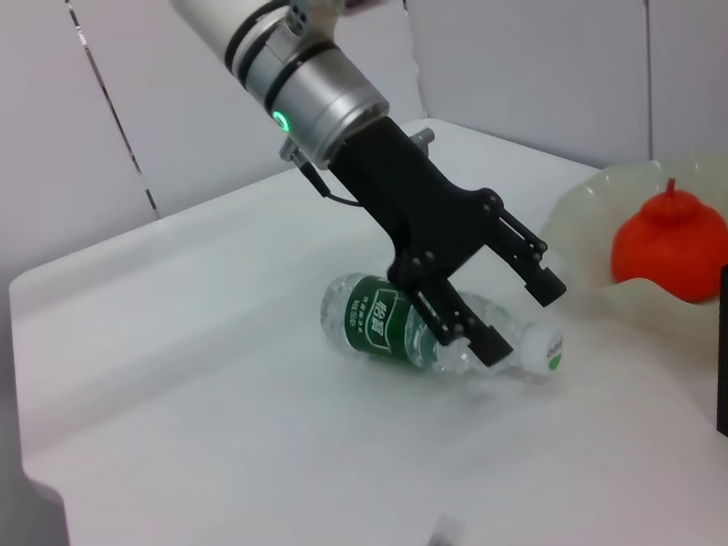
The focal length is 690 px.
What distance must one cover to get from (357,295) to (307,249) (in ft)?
0.76

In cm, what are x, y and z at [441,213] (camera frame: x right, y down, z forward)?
(3.8, -3.3, 37.1)

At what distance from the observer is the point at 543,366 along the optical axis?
0.45 metres

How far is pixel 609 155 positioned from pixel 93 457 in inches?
21.95

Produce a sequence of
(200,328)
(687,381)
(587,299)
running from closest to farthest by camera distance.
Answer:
(687,381), (587,299), (200,328)

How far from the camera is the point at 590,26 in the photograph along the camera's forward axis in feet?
2.18

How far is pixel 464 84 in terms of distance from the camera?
0.89m

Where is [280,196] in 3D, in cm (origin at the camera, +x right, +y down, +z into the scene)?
(-11.6, -9.9, 87.0)

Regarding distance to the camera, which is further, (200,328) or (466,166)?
(466,166)

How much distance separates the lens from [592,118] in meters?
0.72

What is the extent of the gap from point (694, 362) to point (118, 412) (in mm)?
422

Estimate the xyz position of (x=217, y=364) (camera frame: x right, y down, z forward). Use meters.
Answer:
(-0.128, 0.075, 0.574)

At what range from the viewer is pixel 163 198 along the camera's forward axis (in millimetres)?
902

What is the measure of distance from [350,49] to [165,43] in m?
0.24

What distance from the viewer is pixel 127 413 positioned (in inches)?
21.34

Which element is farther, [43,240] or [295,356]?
[43,240]

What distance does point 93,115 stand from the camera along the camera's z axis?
0.82 m

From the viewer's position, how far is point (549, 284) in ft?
1.34

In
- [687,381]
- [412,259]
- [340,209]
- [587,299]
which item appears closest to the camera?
[412,259]

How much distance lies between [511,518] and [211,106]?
2.211ft

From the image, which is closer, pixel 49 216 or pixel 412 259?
pixel 412 259

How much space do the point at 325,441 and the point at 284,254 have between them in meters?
0.30

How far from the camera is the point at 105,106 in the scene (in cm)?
82.6
